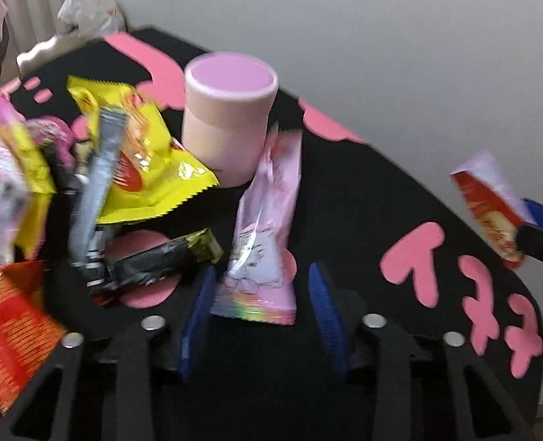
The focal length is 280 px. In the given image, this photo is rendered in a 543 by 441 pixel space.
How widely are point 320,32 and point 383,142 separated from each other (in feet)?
0.97

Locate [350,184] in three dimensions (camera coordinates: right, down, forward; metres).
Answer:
(0.056, -0.025, 0.191)

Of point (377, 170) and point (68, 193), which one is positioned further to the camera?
point (377, 170)

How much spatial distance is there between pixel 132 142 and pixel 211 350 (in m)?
0.13

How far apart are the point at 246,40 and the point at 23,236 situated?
808 mm

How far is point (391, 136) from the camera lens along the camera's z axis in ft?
1.85

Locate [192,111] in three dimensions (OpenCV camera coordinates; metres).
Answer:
(-0.040, -0.056, 0.130)

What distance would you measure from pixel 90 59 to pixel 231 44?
66.1cm

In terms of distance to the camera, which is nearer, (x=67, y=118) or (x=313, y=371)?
(x=313, y=371)

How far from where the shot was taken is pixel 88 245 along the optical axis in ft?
0.35

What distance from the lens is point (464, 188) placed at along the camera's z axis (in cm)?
13.0

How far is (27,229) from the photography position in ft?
0.32

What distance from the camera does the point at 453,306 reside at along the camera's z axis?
0.502 ft

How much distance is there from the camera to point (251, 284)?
119mm

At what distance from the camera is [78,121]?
6.81 inches

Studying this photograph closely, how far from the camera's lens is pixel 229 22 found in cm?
68.9

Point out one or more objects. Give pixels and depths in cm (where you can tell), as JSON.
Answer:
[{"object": "pink snack packet", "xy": [264, 240], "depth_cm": 12.8}, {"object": "pink cylindrical cup", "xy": [228, 119], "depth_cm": 12.7}, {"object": "yellow wrapper", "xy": [142, 159], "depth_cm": 15.0}, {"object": "colourful packet", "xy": [2, 186]}, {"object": "red wrapper", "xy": [7, 321]}, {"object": "black wrapper", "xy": [156, 263], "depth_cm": 11.6}]

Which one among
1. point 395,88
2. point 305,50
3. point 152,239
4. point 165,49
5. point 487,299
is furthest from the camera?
point 305,50
